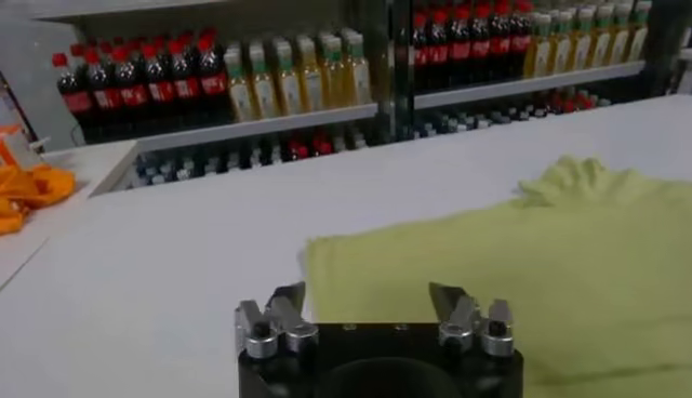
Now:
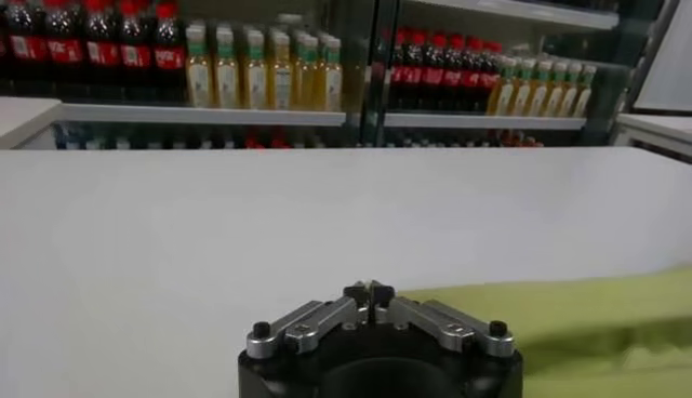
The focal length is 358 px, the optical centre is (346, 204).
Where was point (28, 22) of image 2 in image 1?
[104, 77]
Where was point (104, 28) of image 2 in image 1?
[159, 69]
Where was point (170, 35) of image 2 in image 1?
[211, 63]
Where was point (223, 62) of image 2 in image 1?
[259, 77]
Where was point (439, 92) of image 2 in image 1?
[468, 65]
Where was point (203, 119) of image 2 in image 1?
[250, 131]
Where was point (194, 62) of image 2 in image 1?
[234, 83]
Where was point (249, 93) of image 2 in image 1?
[285, 101]
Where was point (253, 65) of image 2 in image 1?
[285, 75]
